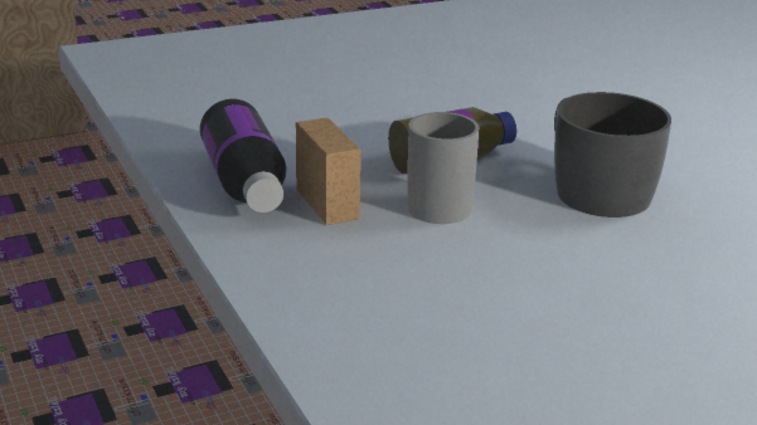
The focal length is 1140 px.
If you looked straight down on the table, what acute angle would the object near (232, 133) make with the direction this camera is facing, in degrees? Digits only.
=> 18
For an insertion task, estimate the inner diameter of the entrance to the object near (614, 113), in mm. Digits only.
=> 90
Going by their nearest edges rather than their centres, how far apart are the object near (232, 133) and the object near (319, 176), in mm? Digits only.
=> 11
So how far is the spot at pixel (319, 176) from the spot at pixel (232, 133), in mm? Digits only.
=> 89
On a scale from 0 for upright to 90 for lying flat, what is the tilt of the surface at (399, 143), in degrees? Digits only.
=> 0
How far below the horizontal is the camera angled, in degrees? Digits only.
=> 28
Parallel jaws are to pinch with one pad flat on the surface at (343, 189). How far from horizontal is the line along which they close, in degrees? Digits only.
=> 0
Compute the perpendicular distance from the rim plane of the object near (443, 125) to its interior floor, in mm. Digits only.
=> 72
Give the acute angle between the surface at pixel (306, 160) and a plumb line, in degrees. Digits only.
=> 0
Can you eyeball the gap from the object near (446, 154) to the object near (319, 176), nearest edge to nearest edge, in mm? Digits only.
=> 42
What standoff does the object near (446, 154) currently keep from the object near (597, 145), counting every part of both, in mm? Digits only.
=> 72
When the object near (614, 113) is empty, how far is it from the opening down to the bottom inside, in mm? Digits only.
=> 76
